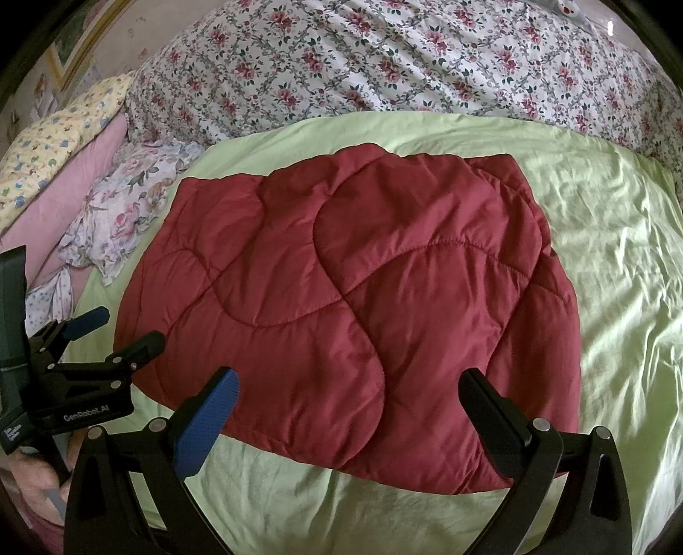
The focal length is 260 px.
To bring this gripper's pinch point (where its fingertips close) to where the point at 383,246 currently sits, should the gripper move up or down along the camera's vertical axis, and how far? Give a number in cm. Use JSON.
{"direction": "up", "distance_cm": 6.9}

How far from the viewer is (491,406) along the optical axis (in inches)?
2.79

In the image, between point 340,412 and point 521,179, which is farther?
point 521,179

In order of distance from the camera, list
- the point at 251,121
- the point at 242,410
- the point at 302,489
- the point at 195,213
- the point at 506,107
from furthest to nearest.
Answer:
1. the point at 251,121
2. the point at 506,107
3. the point at 195,213
4. the point at 302,489
5. the point at 242,410

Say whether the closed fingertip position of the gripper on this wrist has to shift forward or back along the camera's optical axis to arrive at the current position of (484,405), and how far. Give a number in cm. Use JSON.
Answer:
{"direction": "back", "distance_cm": 5.5}

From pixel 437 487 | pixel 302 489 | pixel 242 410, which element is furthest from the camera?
pixel 302 489

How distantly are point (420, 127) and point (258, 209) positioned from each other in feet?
1.15

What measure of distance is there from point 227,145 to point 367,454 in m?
0.65

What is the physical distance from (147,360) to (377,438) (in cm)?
15.7

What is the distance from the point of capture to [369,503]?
17.2 centimetres

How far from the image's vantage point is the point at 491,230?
0.18m

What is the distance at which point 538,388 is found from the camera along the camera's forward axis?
4.91 inches

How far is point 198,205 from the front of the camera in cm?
27.9

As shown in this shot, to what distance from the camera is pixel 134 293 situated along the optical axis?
24.9cm

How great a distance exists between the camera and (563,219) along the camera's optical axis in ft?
0.84

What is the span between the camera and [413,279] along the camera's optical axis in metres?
0.17

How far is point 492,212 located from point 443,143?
0.896 feet

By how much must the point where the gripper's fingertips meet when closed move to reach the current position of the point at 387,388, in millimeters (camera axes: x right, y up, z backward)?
(23, -21, -20)

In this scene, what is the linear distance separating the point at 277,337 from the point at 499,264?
0.546 ft

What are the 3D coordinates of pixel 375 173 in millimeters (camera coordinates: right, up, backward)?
(27, 107, -220)

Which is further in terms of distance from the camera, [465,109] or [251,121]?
[251,121]

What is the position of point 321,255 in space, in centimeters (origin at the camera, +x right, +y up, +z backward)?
(-1.8, 2.8, -19.4)

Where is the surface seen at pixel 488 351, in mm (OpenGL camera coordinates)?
(91, -38, -149)

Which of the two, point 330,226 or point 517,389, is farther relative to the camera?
point 330,226

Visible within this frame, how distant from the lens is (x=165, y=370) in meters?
0.19

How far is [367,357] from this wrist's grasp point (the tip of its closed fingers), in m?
0.03

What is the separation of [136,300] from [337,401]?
26.8 cm
